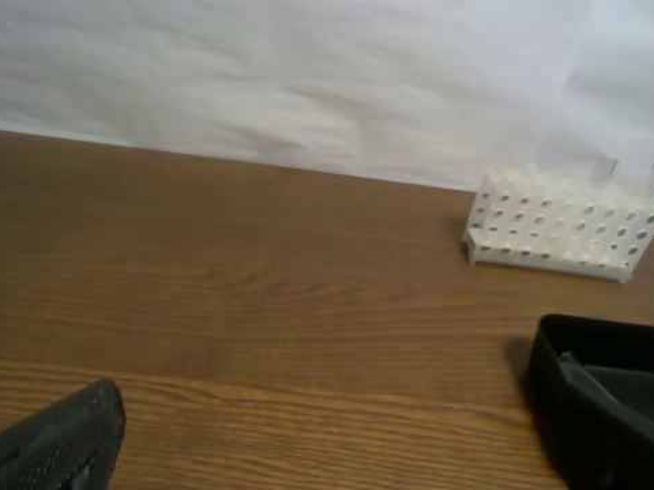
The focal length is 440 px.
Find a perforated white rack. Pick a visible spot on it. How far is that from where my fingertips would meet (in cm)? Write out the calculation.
Where the fingertips would meet: pixel (336, 409), depth: about 9.6 cm
Perforated white rack: pixel (552, 225), depth: about 46.5 cm
Forward = object depth - fingertip depth = 46.5 - 9.6 = 36.9 cm
Right of the fingertips: about 22.9 cm
Down from the fingertips: about -5.8 cm
Distance = sqrt(forward^2 + right^2 + down^2) = sqrt(36.9^2 + 22.9^2 + (-5.8)^2) = 43.8 cm
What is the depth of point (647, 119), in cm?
58.6
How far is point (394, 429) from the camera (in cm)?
29.2
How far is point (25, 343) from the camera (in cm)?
31.1
